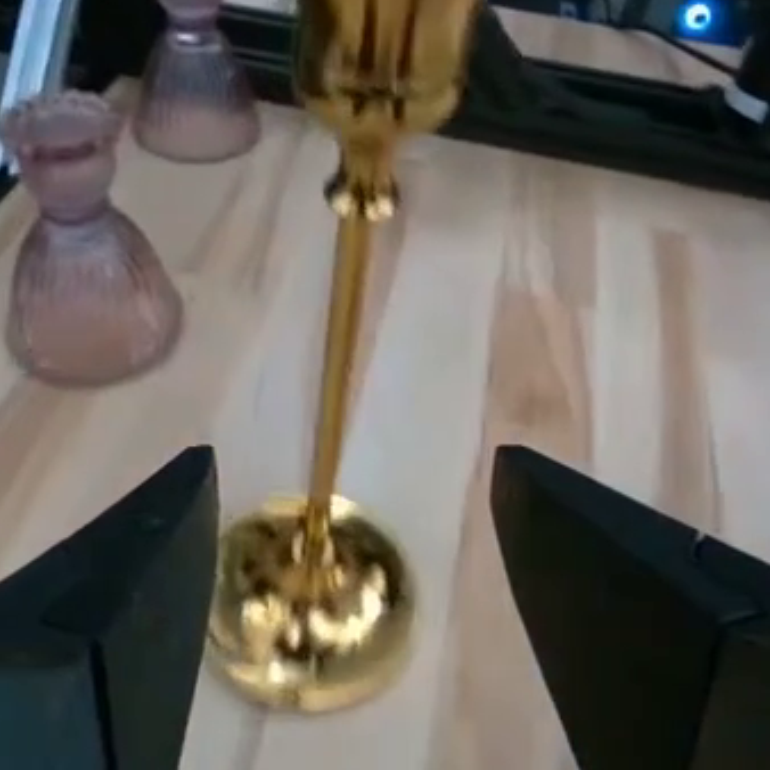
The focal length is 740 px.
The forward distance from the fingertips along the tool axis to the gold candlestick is 7.7 centimetres.
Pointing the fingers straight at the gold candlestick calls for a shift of 0.8 centimetres left and 8.6 centimetres down.
